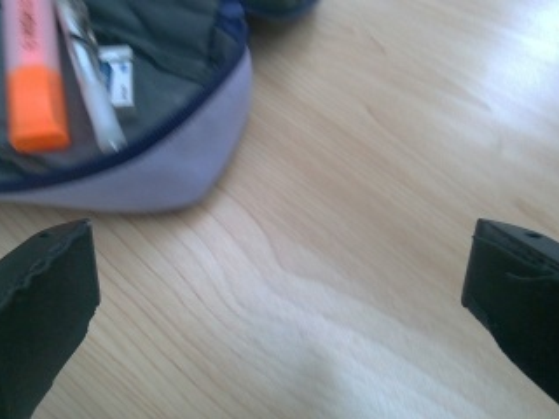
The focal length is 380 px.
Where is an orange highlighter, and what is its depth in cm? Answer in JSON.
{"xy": [37, 107], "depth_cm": 17.7}
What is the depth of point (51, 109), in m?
0.177
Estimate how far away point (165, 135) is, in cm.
14.6
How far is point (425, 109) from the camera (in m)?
0.221
